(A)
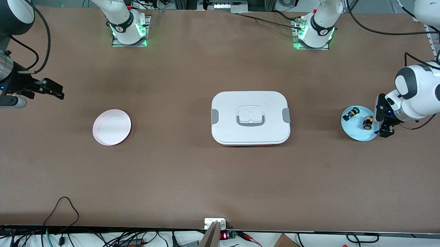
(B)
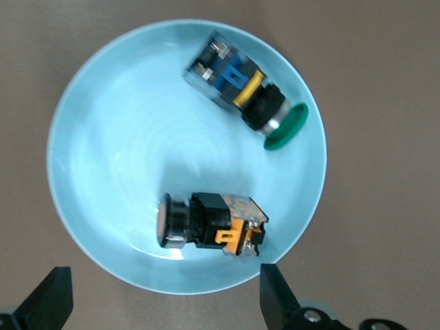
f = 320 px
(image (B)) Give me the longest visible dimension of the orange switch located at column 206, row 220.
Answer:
~7.1cm.
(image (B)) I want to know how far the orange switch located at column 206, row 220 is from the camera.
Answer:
~19.7cm.
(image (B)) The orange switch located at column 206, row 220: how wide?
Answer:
~3.7cm.
